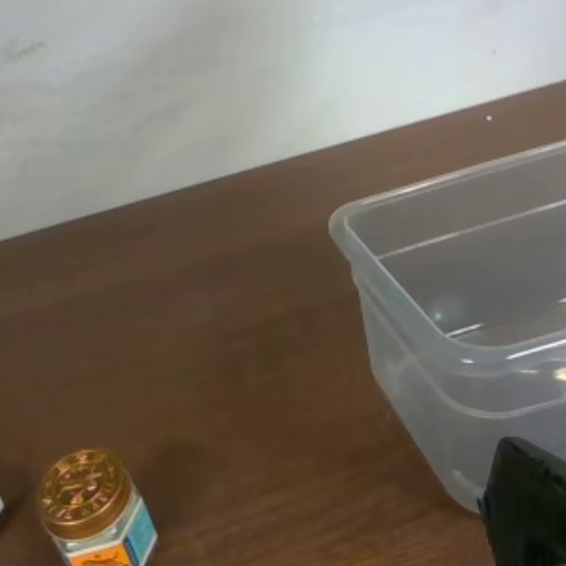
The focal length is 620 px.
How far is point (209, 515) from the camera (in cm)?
29.7
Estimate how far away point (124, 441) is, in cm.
35.1
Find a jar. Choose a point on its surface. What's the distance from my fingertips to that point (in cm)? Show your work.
Where the fingertips would meet: at (188, 474), depth ≈ 9.5 cm
Jar: at (92, 504), depth ≈ 25.3 cm
Ahead = object depth - fingertip depth = 25.3 - 9.5 = 15.8 cm
Right of the fingertips ≈ -4.1 cm
Down from the fingertips ≈ 6.8 cm
Straight-line distance = sqrt(ahead^2 + right^2 + down^2) = sqrt(15.8^2 + (-4.1)^2 + 6.8^2) = 17.7 cm
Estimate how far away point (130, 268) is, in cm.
51.8
